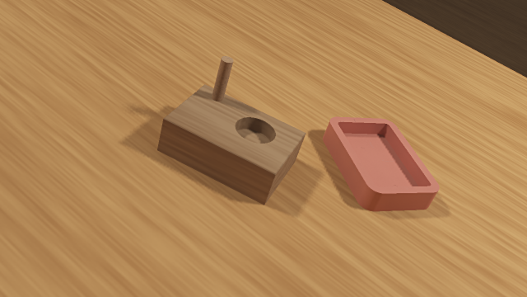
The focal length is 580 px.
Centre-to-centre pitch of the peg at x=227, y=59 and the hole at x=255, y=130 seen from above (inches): 1.4
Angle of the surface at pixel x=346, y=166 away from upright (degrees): 0
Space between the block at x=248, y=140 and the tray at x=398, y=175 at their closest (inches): 1.2
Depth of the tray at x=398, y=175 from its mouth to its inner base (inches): 0.4
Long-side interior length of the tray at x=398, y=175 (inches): 2.6
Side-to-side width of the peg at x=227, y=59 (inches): 0.3
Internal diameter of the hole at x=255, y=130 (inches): 1.0
